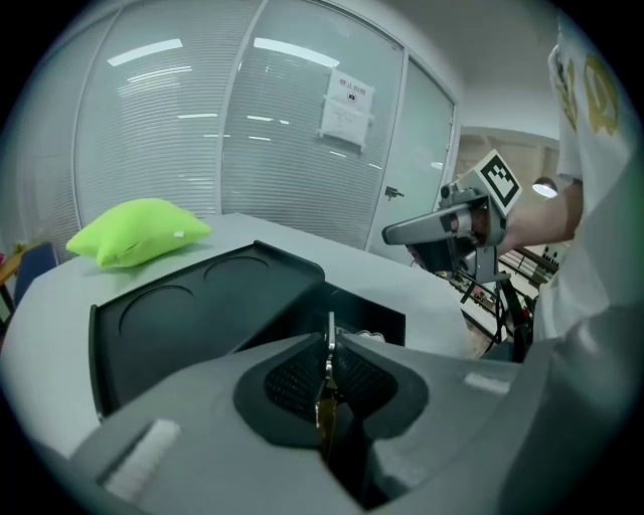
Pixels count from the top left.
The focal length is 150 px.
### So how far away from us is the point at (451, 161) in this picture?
~47 inches.

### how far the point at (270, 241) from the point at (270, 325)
~14 inches.

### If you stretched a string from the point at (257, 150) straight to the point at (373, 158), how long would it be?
~30 inches.

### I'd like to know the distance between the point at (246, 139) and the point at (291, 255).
~32 inches.

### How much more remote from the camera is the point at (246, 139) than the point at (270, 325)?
~19 inches.

